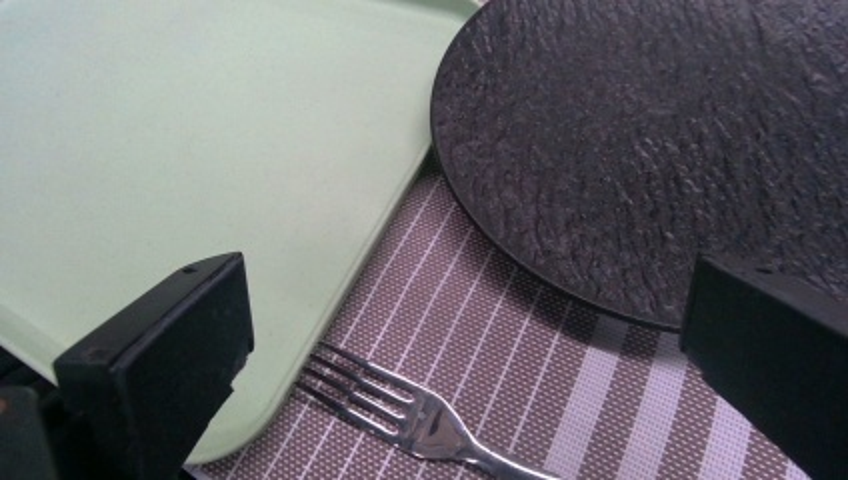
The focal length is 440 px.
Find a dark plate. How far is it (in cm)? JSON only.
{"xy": [641, 119], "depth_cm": 20.1}
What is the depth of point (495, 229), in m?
0.171
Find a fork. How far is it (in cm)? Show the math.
Position in the image: (411, 417)
Endpoints: (414, 454), (442, 399)
Size in the image = √((442 - 414)² + (454 - 399)²) = 62 px
Real size ≈ 2.2 cm
Depth = focal length × real size / size in the image = 440 × 2.2 / 62 = 15.6 cm
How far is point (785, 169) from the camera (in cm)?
18.2
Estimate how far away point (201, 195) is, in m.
0.225
